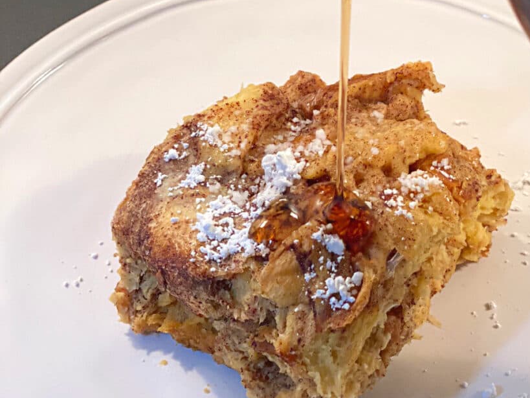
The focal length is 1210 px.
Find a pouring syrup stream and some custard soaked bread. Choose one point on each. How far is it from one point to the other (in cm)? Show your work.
Pouring syrup stream: at (347, 10), depth ≈ 27.2 cm
Custard soaked bread: at (291, 238), depth ≈ 29.2 cm
Offset in the image plane ≈ 5.5 cm
Depth offset = 29.2 - 27.2 = 2.0 cm
Straight-line distance = √(offset in the image plane² + depth offset²) = √(5.5² + 2.0²) = 5.9 cm
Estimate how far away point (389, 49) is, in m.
0.407
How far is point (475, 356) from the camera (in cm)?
32.7
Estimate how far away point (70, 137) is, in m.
0.382
